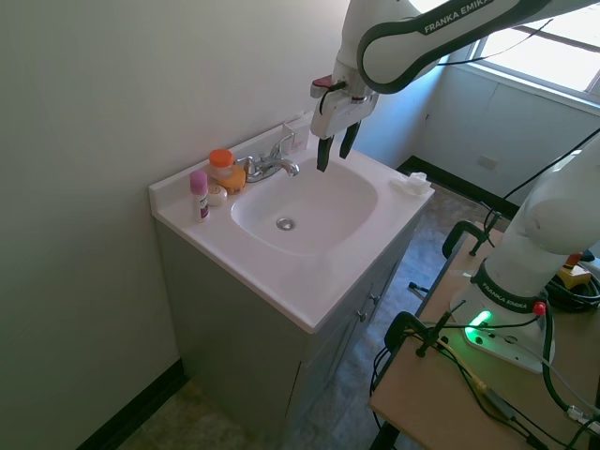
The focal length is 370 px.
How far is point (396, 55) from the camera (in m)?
0.53
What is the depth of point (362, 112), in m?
0.78
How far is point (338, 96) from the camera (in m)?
0.69
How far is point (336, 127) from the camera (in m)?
0.72
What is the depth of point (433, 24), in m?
0.50
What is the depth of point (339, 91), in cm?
68.6
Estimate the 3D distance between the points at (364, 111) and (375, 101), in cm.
4.1
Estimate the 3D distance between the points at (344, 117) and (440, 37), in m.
0.25
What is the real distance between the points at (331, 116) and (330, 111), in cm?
1.2
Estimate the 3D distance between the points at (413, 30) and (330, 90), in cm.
18.0
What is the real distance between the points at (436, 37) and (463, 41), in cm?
3.6
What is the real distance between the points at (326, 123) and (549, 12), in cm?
35.0
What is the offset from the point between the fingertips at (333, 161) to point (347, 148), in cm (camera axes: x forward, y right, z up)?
0.8, 3.3, 3.1
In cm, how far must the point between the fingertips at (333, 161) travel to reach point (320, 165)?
5.0
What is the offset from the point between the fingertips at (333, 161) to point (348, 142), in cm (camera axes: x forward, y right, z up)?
-0.1, 3.4, 4.4
